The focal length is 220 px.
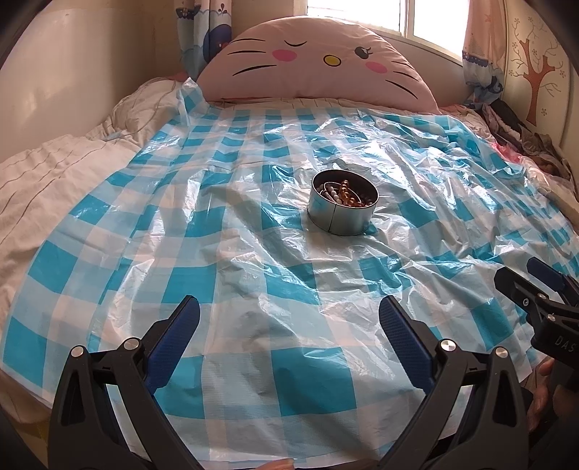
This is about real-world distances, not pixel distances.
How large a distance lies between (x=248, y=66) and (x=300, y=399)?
99.4 centimetres

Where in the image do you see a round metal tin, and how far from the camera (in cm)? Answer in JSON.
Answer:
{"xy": [342, 212], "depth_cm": 27.6}

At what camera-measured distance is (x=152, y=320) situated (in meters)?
0.177

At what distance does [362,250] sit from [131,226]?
31.4 centimetres

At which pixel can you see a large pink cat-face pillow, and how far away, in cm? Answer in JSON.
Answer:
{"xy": [315, 62], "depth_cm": 70.7}

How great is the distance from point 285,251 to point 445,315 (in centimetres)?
19.9

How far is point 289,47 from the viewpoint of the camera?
0.678 meters

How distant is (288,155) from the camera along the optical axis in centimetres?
44.3

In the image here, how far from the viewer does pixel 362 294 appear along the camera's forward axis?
222 mm

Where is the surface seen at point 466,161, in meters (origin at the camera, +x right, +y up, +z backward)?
(0.524, 0.218, -0.470)

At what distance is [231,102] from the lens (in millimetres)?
807

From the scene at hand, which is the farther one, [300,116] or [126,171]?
[300,116]

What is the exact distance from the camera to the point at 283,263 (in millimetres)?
253

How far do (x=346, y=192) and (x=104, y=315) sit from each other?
332 mm

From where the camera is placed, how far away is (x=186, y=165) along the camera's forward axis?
0.404 m

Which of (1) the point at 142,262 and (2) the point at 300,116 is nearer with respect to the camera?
(1) the point at 142,262

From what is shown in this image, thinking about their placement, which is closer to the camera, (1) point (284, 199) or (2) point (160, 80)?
(1) point (284, 199)

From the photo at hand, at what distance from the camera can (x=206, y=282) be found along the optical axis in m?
0.222

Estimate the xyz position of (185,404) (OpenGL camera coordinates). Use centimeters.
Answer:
(-7.6, -12.5, -11.6)

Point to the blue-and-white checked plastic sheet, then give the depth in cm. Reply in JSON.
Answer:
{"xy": [224, 224], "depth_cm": 29.0}
